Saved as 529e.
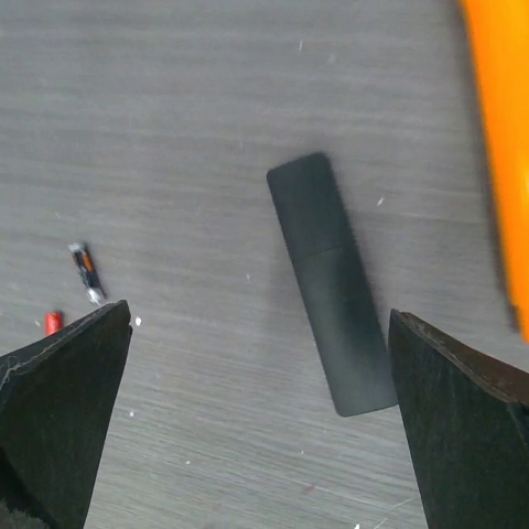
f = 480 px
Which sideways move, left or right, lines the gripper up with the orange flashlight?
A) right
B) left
A)
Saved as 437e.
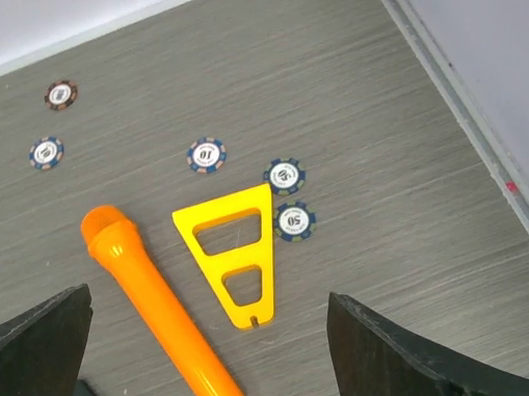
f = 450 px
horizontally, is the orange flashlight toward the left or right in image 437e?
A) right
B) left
B)
